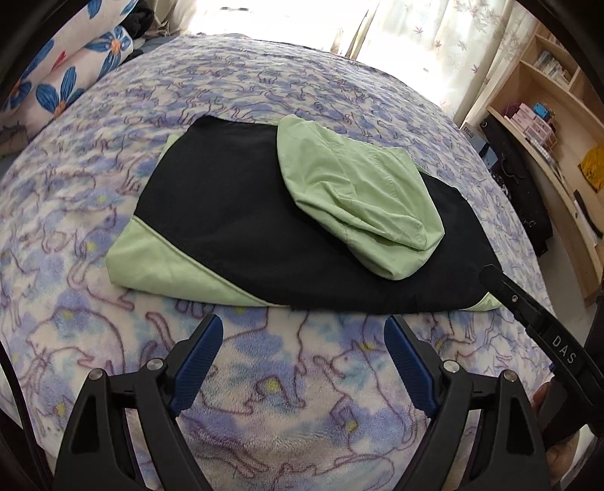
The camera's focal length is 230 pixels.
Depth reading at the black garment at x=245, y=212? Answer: Approximately 23.4 centimetres.
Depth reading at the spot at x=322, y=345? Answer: Approximately 19.5 centimetres.
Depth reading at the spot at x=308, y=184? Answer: Approximately 27.6 centimetres.
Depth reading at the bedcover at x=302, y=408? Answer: Approximately 15.3 centimetres.
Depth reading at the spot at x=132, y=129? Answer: Approximately 27.7 centimetres.
